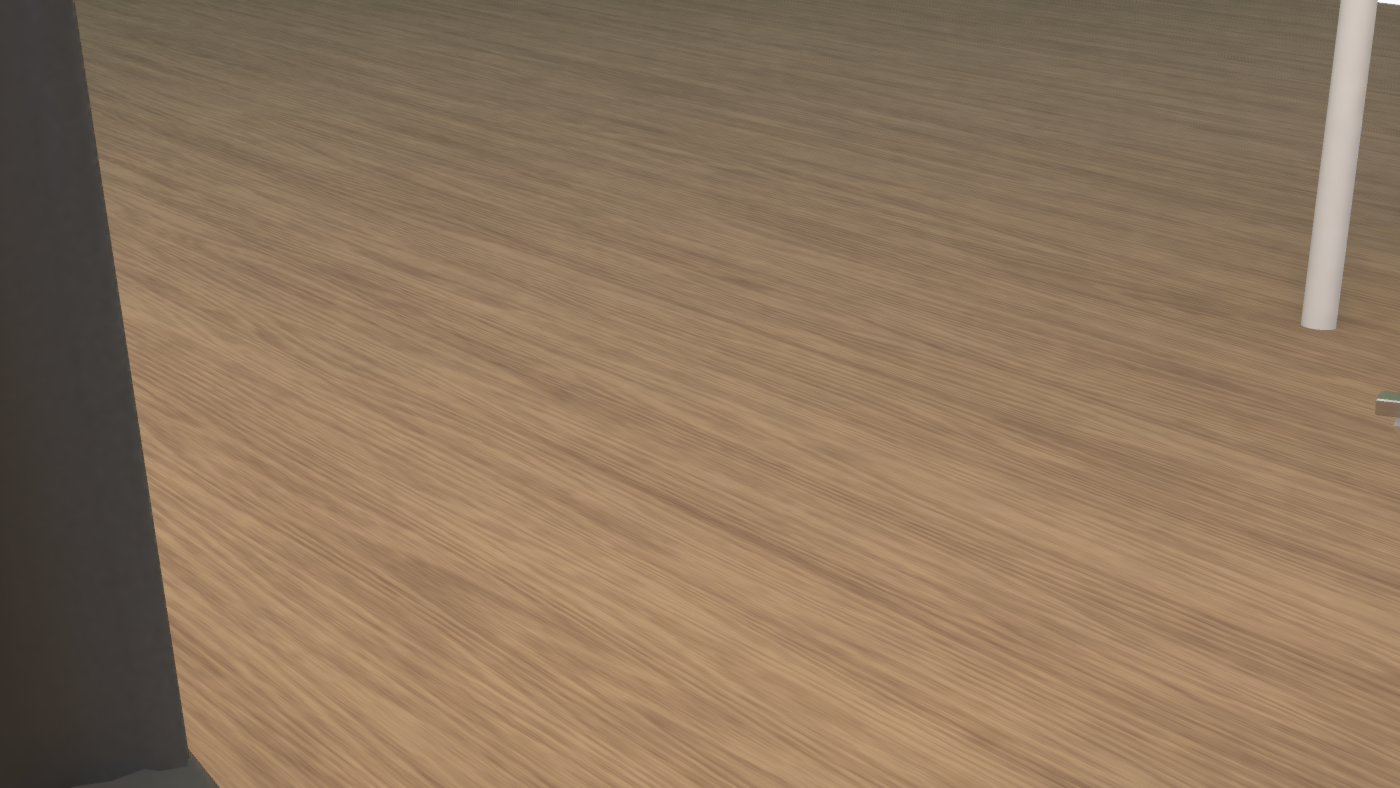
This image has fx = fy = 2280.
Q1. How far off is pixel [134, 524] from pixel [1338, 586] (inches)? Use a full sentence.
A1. As the crow flies, pixel [1338, 586] to pixel [134, 524] is 33.9 inches.

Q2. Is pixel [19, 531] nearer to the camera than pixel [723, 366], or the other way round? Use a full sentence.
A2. Of pixel [723, 366] and pixel [19, 531], the camera is closer to pixel [19, 531].

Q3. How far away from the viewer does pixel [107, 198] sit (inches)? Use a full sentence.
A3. Pixel [107, 198] is at a depth of 83.4 inches.

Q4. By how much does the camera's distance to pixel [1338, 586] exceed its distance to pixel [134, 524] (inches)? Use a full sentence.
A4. From the viewpoint, pixel [1338, 586] is farther than pixel [134, 524] by approximately 28.4 inches.

